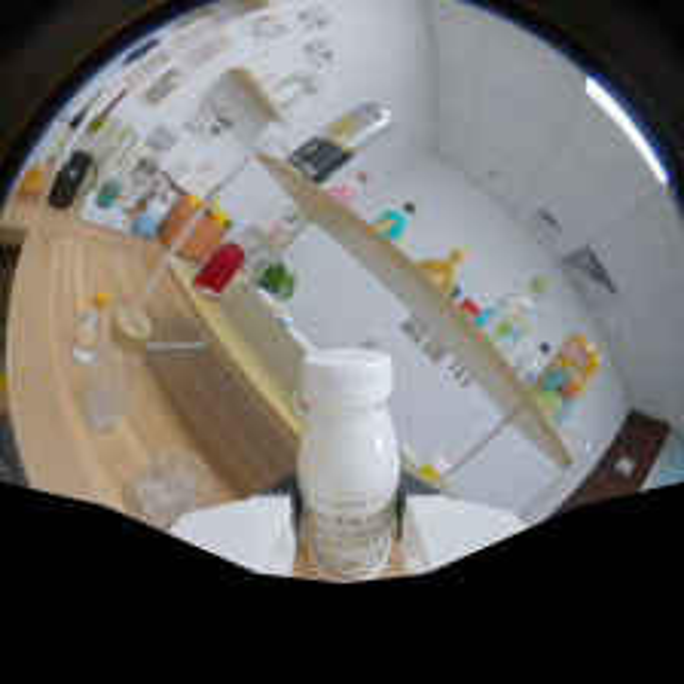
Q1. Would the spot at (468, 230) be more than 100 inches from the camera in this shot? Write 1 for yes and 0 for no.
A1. 0

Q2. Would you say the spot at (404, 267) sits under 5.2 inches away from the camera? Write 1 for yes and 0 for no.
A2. 0

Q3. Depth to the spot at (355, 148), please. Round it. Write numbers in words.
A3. ten inches

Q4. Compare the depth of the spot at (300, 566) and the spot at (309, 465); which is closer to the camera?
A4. the spot at (309, 465)

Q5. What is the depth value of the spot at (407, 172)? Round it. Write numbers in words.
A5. seventy-eight inches

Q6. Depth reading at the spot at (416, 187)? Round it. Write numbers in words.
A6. seventy-seven inches

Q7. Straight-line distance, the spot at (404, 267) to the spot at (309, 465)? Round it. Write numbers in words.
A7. seven inches

